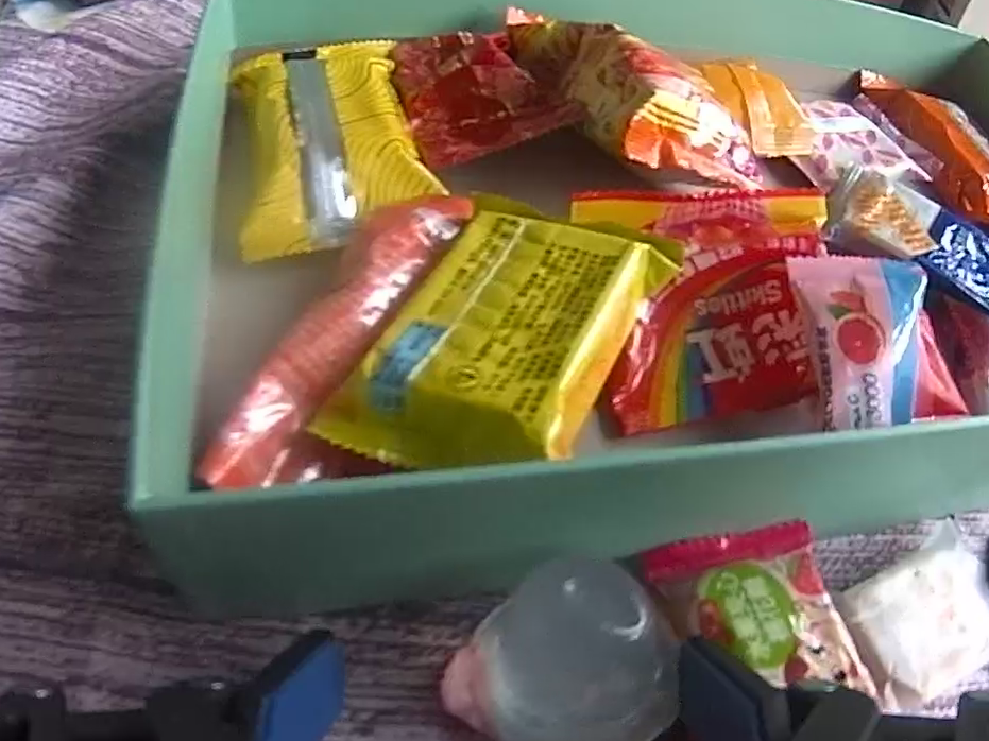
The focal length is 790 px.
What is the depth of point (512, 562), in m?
0.175
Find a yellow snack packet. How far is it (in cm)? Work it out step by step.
Location: (497, 356)
Endpoints: (415, 291), (596, 397)
Size in pixels = √((596 − 415)² + (397 − 291)²) = 210 px
Physical size ≈ 5.3 cm
Depth = focal length × physical size ÷ size in pixels = 790 × 5.3 ÷ 210 = 19.9 cm
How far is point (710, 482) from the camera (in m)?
0.158
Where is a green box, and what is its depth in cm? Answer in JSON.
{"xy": [343, 543], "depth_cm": 15.0}
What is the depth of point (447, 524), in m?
0.152
